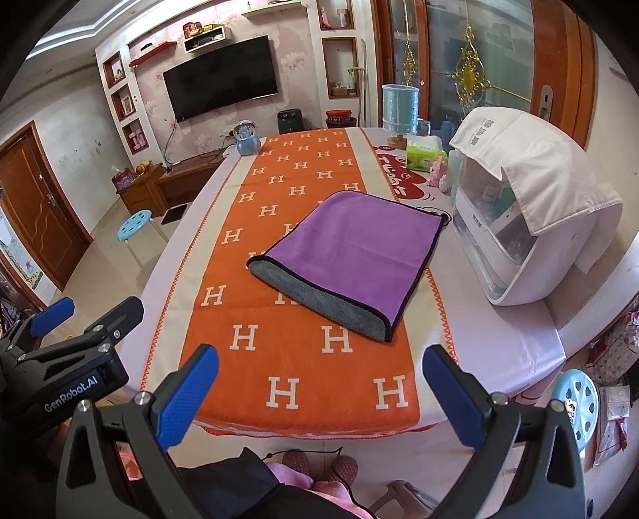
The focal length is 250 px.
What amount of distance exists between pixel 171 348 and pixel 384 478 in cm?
94.9

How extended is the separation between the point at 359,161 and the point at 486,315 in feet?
2.065

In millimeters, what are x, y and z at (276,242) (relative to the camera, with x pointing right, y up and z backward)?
(-94, 69, -515)

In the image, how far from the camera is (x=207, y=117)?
6.309ft

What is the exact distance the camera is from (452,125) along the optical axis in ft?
2.206

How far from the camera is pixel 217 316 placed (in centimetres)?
40.8

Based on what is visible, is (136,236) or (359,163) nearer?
(359,163)

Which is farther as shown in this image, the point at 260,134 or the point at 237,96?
the point at 260,134

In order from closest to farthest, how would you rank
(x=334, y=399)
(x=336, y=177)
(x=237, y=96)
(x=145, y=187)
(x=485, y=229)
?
(x=334, y=399), (x=485, y=229), (x=336, y=177), (x=237, y=96), (x=145, y=187)

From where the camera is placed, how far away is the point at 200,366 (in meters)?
0.095

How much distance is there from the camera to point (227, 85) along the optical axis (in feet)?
5.435

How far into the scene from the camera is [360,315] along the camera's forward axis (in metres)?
0.366

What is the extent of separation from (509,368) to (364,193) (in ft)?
1.692

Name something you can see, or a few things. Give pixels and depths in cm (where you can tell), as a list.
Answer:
- orange H-patterned runner (288, 359): 34.6 cm
- white appliance (531, 224)
- table (519, 343): 30.3 cm
- folded purple towel (352, 256): 46.4 cm

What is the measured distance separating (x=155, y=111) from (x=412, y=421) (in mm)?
3087

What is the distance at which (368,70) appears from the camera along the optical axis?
4.963ft

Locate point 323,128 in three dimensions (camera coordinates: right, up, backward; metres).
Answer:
(0.025, 1.439, -2.094)

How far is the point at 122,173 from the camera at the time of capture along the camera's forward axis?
1759 millimetres
